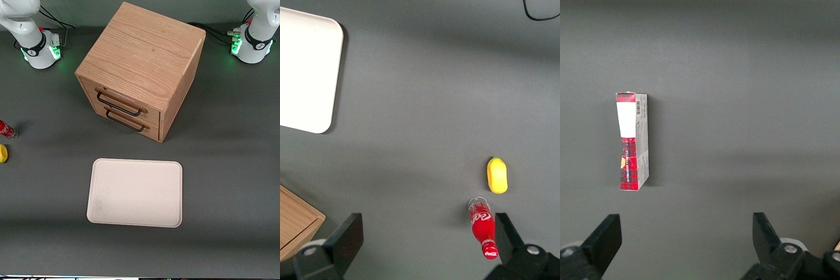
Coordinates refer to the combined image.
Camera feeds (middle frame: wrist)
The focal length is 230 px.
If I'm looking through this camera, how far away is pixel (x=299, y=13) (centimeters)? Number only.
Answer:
52.9
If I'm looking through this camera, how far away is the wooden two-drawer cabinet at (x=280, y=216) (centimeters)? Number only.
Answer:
53.3
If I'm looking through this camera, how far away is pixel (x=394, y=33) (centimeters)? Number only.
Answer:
51.6
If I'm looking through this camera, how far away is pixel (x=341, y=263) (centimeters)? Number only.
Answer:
11.6
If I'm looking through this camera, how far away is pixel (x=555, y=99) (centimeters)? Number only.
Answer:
50.0
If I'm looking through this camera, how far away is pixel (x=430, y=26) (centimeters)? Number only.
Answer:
50.4
